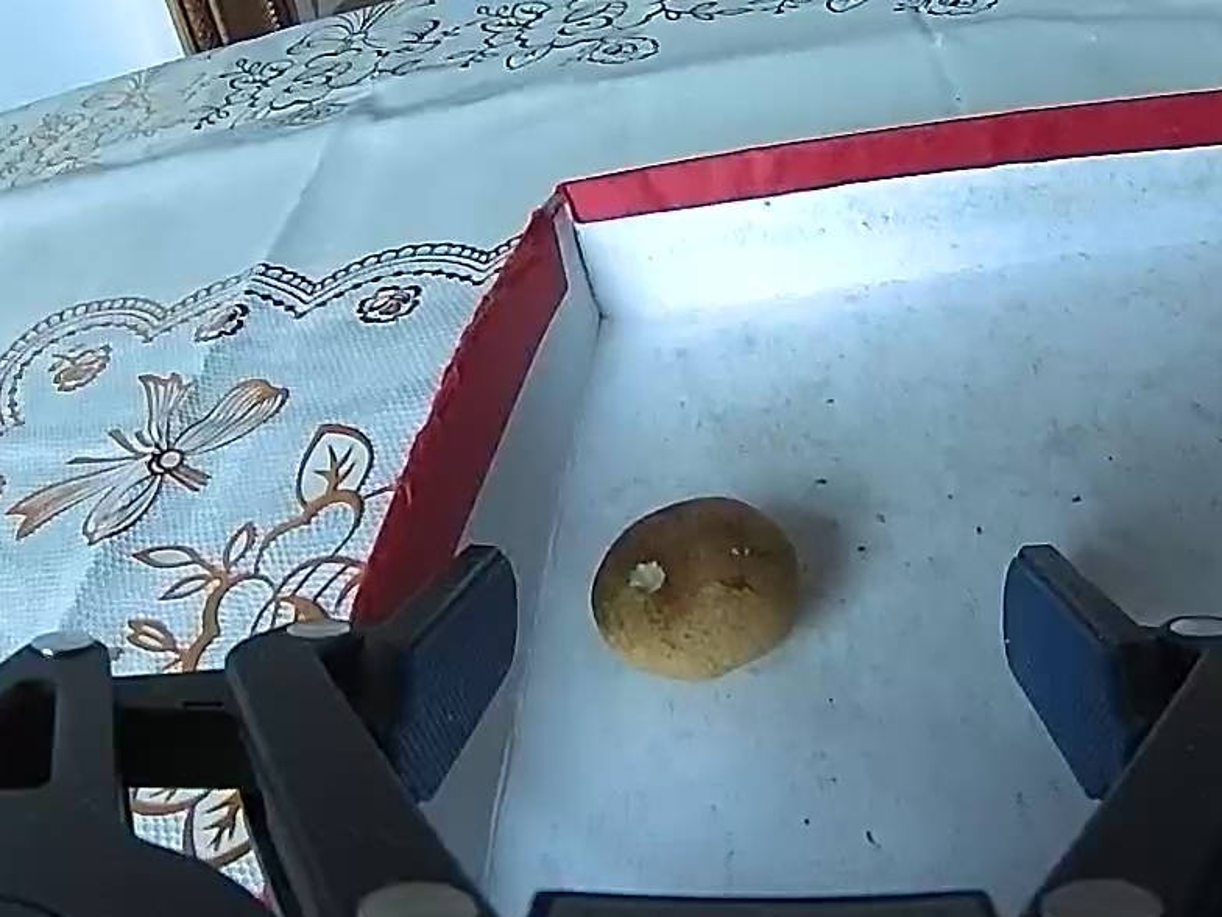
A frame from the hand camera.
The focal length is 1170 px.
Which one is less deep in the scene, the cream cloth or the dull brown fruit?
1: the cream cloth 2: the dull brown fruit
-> 2
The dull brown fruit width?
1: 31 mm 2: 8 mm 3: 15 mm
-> 1
